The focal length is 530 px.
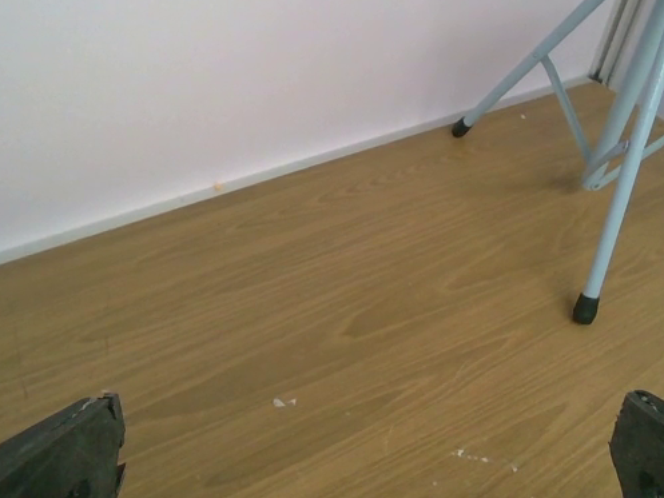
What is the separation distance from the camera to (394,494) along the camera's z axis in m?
0.361

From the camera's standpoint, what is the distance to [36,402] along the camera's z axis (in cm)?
41.1

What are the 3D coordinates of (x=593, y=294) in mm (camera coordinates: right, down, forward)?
(227, 39, 442)

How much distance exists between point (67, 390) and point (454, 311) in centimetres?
32.5

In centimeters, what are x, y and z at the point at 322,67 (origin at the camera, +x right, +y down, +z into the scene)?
(-1.0, -20.0, 57.5)

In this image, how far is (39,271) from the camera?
50.2cm

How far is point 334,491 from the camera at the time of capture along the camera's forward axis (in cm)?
36.2

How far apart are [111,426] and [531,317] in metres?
0.430

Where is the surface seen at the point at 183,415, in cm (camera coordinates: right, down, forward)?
(-11.1, 12.6, 40.2)

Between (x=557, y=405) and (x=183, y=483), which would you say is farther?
(x=557, y=405)

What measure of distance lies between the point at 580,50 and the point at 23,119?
0.737 metres

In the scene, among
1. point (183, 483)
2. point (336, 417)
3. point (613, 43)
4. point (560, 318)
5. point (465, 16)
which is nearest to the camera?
point (183, 483)

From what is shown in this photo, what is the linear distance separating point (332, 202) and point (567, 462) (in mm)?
334

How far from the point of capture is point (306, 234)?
0.539 m

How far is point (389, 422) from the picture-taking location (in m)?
0.397

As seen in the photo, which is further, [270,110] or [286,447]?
[270,110]

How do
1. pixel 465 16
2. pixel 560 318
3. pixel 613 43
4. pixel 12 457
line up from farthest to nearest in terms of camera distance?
pixel 613 43
pixel 465 16
pixel 560 318
pixel 12 457

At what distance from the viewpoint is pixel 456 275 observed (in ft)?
1.637

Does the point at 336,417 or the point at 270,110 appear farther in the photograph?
the point at 270,110

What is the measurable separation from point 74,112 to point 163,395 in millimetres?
267

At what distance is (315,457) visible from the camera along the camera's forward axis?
14.92 inches

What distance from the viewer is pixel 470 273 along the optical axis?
50.2 cm

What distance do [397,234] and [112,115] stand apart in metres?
0.298
